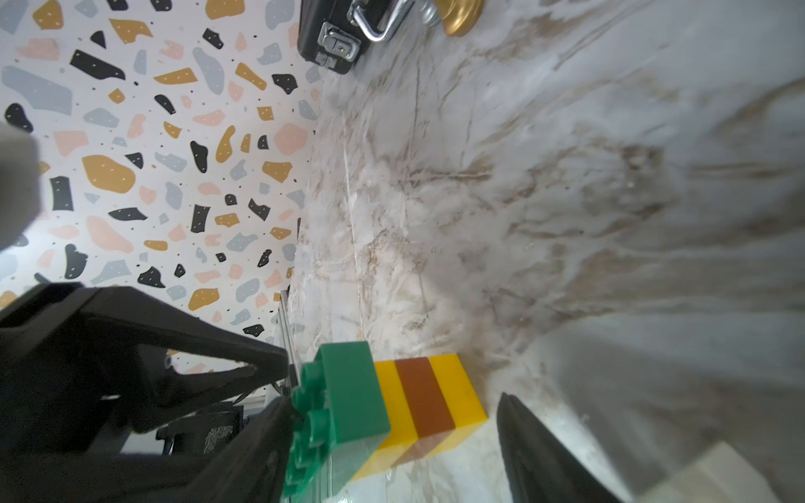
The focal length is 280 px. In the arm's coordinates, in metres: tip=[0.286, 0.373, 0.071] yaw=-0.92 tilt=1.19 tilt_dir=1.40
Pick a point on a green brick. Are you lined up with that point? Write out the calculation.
Green brick: pixel (353, 392)
Spot straight below the gripper: (398, 410)
Offset right in the picture ≈ -0.007 m
Offset up in the picture ≈ 0.005 m
Picture right, in the arm's axes = (cos(yaw), sin(yaw)) = (cos(-0.92), sin(-0.92)) = (0.606, -0.796)
Picture up, in the arm's axes = (-sin(yaw), cos(yaw)) = (0.796, 0.606)
Move = offset right · picture right + offset up · picture up = -0.007 · (0.606, -0.796) + 0.005 · (0.796, 0.606) = (0.000, 0.009) m
New position = tip + move = (0.286, 0.373) + (0.000, 0.009) = (0.286, 0.382) m
Length of the move = √(0.000² + 0.009²) = 0.009 m
Lined up (within 0.02 m)? 0.009 < 0.02, so yes
